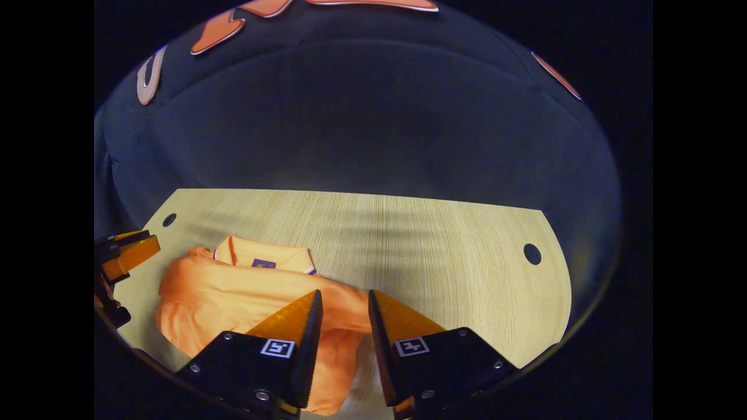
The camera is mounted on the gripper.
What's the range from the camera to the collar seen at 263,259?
about 214 mm
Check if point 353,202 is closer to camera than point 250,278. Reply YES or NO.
NO
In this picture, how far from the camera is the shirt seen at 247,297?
about 161 mm
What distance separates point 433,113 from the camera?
about 196 mm
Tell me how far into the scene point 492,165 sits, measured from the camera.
about 248 mm
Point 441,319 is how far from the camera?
about 174 mm
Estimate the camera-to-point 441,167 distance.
about 267 mm
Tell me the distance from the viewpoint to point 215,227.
about 250 mm
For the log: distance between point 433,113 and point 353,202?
about 205 mm
